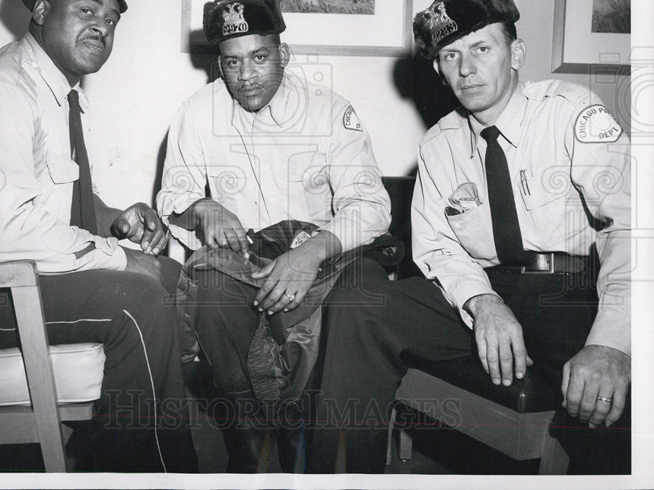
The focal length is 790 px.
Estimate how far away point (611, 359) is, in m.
1.541
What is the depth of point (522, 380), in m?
1.503
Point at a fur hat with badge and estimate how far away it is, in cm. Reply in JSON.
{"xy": [463, 14], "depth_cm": 160.2}
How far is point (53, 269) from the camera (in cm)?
158.4
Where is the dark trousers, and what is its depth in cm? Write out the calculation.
Position in the image: (439, 338)
Edges: (325, 368), (582, 345)
Span in pixels = √((582 − 325)² + (368 − 345)²) = 258 px
True span ≈ 51.9 cm
Distance from the camera = focal length × true span / span in pixels = 790 × 51.9 / 258 = 158.9 cm
